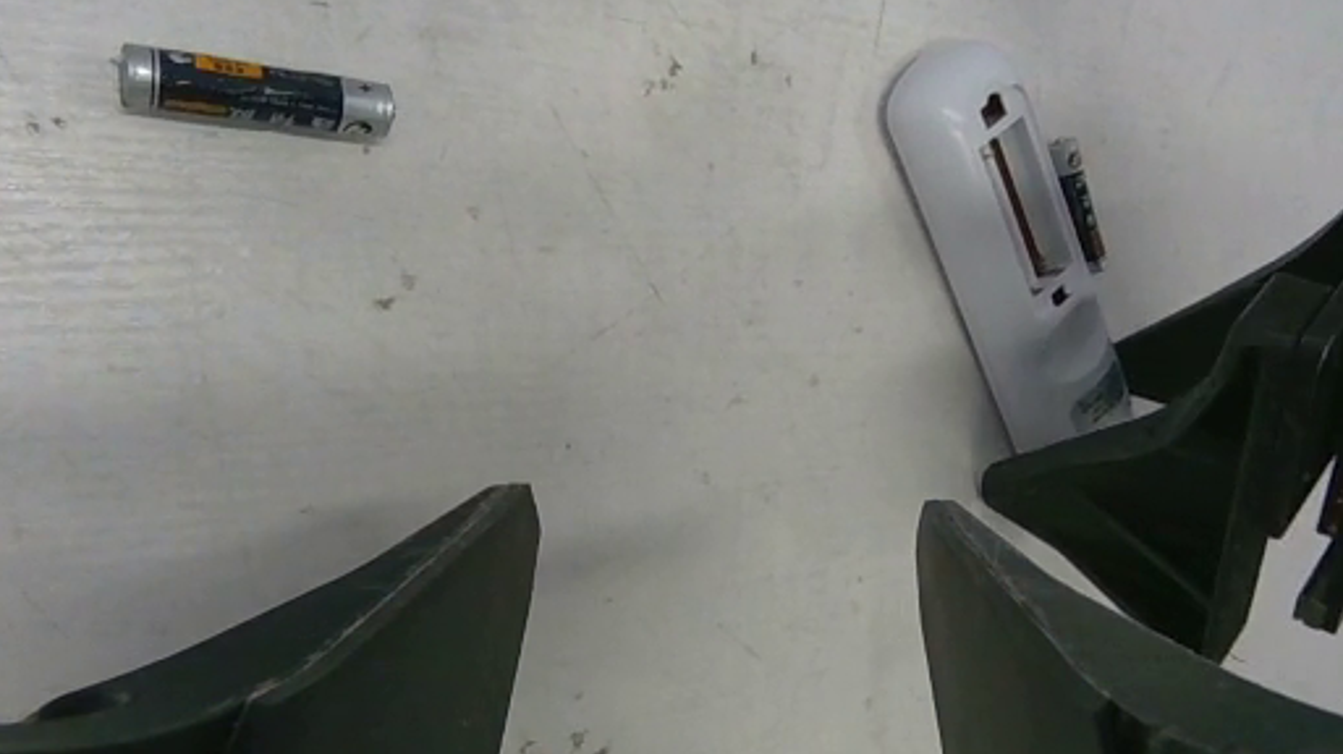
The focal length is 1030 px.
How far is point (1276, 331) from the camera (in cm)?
19.2
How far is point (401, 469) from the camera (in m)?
0.197
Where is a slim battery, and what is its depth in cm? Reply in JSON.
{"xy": [166, 85], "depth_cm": 16.3}
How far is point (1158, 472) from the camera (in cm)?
24.3
